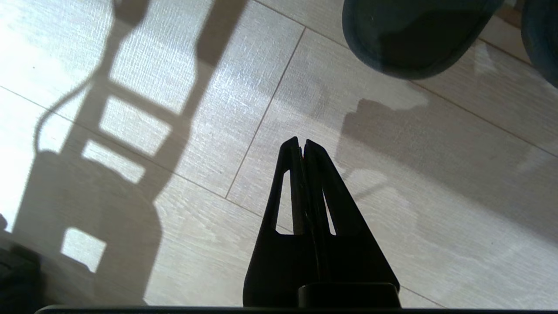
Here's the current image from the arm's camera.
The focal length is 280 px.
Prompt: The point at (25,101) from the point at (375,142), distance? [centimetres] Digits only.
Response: 37.7

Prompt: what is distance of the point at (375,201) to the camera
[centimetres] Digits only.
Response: 28.3

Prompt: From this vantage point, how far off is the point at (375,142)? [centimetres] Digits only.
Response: 26.5

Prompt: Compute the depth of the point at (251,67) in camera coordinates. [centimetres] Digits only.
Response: 26.1

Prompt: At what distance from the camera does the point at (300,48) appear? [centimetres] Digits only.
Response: 25.0

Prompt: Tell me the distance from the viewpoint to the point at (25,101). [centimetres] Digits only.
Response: 30.5

